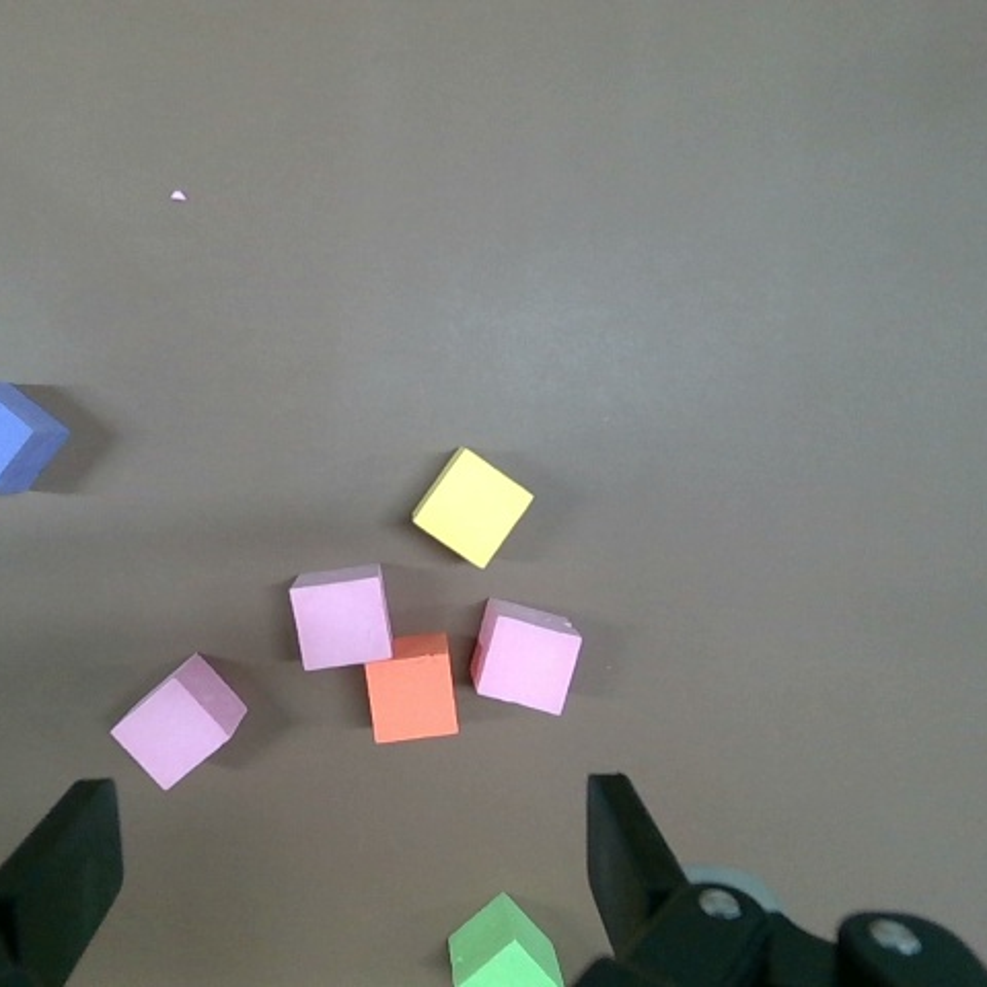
Relative to the gripper, where exactly is the yellow block at (473, 504): left/right, above/below, ahead/behind? Answer in a sentence.

The TCP reaches the yellow block at (473, 504) after a tool-frame translation of 60 millimetres right, 9 millimetres up and 387 millimetres forward.

Is the target, the pink cube at (190, 714), left or right of where the fingers are? Answer in a sentence.

To bring the tool in line with the pink cube at (190, 714), nudge it left.

Left or right: where is the orange block at (410, 687) relative to the jaws? Answer in a sentence.

To center on the orange block at (410, 687), the arm must translate right.

Tool tip moves 800 millimetres along its heading. Still short of the pink cube at (190, 714) afterwards?

no

How far is it, along the gripper's heading, from the fingertips to the orange block at (410, 687)? Answer in a sentence.

Ignoring sideways offset, the orange block at (410, 687) is ahead of the fingertips along the tool axis by 384 millimetres.

